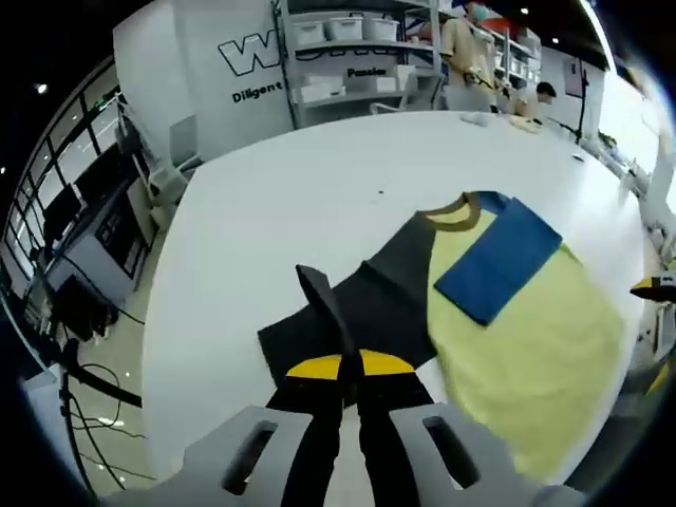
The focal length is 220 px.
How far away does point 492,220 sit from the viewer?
1.063ft

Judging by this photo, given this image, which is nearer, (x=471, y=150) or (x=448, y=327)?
(x=448, y=327)

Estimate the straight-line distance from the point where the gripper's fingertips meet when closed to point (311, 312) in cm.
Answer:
13.9

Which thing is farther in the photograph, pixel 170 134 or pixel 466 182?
pixel 170 134

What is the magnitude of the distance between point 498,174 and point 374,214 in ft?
1.214

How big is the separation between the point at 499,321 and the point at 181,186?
6.916 ft

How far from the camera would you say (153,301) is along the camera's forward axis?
0.944 ft

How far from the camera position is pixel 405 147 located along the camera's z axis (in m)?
0.563

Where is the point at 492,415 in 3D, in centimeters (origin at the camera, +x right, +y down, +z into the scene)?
(15.3, 16.5, 14.3)

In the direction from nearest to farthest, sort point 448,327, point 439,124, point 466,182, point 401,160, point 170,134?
point 448,327 → point 466,182 → point 401,160 → point 439,124 → point 170,134

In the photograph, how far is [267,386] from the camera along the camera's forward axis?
20.0 centimetres

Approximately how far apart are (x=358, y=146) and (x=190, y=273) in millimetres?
532

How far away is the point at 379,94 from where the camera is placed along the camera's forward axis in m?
1.721

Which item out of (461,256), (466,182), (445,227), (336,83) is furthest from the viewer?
(336,83)

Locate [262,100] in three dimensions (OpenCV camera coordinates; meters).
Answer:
(-0.846, -1.604, 1.849)

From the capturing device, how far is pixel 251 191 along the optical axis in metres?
0.479

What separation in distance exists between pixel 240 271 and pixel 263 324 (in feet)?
0.339

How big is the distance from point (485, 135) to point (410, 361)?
870 millimetres

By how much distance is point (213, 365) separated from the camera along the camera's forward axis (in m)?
0.215

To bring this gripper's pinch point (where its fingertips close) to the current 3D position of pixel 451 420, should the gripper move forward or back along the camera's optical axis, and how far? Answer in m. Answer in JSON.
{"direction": "back", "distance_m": 0.077}

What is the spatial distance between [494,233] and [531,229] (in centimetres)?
9.5

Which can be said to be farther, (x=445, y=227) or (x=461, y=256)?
(x=445, y=227)

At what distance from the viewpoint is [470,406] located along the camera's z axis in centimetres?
15.7

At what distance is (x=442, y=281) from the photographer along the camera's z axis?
0.258 m

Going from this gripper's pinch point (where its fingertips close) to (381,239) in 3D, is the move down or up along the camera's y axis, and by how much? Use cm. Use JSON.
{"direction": "up", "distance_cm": 7.1}

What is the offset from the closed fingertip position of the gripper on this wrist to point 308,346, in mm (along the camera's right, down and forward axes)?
(-34, 51, 103)

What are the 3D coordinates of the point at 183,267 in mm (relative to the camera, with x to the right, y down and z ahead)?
(-293, 26, 336)
